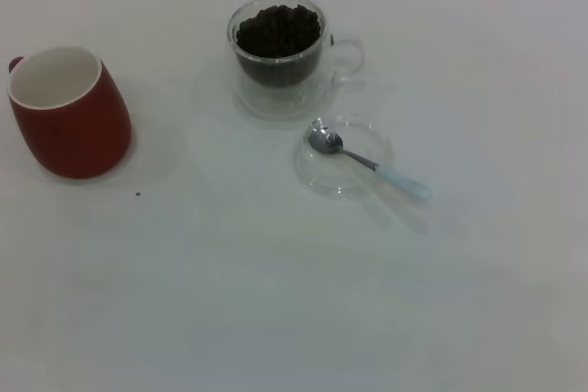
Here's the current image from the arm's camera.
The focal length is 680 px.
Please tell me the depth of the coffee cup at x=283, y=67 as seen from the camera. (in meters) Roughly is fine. 0.57 m.
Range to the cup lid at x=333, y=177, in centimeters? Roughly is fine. 58 cm.
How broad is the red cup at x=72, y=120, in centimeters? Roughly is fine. 9 cm.
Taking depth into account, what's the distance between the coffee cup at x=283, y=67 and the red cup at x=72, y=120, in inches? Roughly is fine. 7 in.
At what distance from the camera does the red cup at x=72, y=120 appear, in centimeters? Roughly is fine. 56 cm.
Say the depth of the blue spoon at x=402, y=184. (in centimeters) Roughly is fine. 57 cm.
